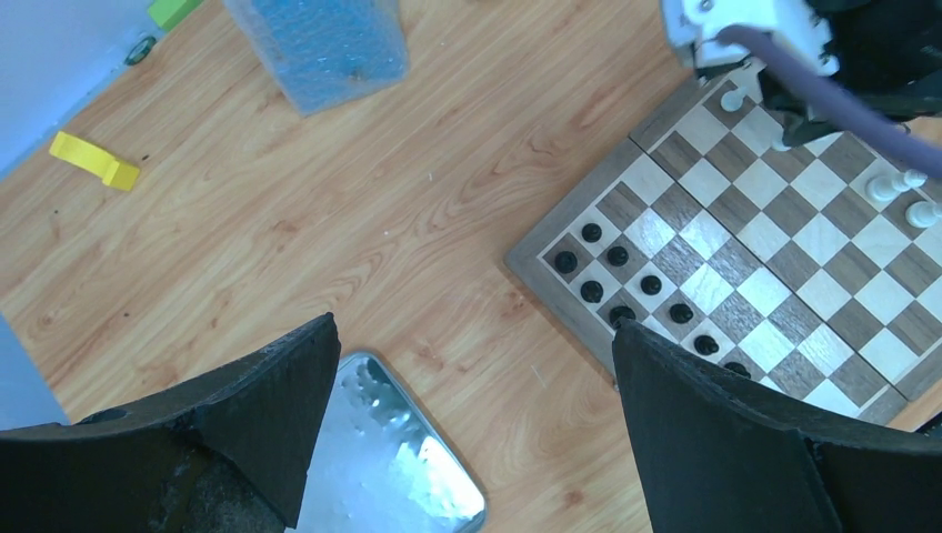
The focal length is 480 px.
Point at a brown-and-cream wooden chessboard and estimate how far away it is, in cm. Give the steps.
Location: (799, 267)
Opposite edges: (631, 133), (902, 408)
Apparent size = √((902 - 631)² + (408 - 133)²) = 386 px
Real size ≈ 28.6 cm
Distance from the camera = focal length × real size / apparent size = 480 × 28.6 / 386 = 35.6 cm
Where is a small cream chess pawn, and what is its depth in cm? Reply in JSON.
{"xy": [888, 185], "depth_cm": 35.7}
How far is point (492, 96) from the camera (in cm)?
43.3
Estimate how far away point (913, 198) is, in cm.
35.9
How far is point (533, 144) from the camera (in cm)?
42.5
